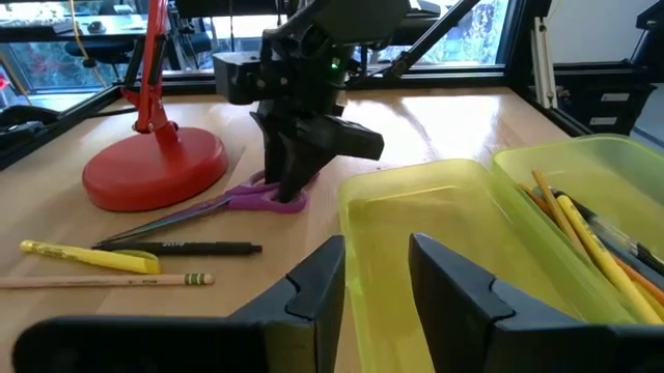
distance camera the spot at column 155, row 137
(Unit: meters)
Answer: About 0.377 meters from the camera.
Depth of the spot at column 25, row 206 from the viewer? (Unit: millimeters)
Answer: The camera is 341 millimeters from the spot at column 25, row 206.
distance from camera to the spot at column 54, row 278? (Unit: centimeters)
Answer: I'd say 25.5 centimeters.
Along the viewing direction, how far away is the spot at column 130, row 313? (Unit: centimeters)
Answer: About 23.1 centimeters from the camera.
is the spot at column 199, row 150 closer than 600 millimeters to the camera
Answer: yes
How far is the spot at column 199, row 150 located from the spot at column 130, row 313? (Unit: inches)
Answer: Just about 7.7 inches.
